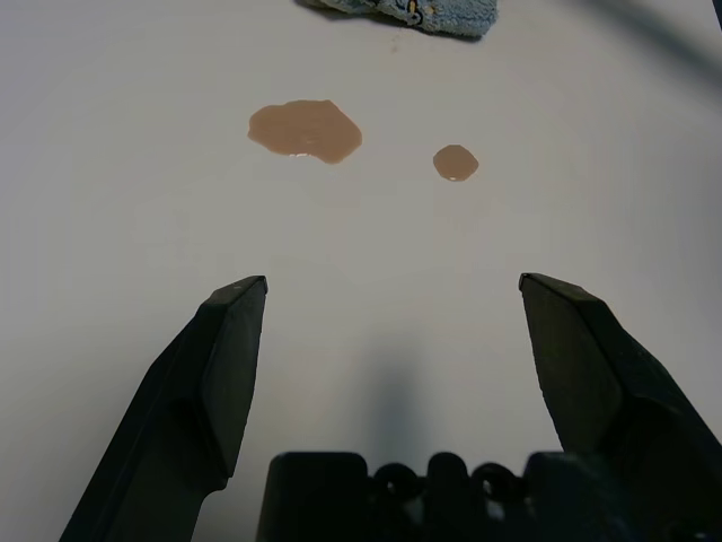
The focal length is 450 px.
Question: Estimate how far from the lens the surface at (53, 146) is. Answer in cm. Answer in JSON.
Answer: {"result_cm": 20.5}

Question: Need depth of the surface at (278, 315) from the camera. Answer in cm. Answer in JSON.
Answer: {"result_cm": 18.2}

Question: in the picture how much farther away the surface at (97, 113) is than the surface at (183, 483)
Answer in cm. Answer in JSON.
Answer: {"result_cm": 14.5}

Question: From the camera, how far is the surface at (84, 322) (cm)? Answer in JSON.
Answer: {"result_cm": 16.4}

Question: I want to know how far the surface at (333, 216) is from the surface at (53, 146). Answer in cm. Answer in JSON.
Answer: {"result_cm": 13.4}

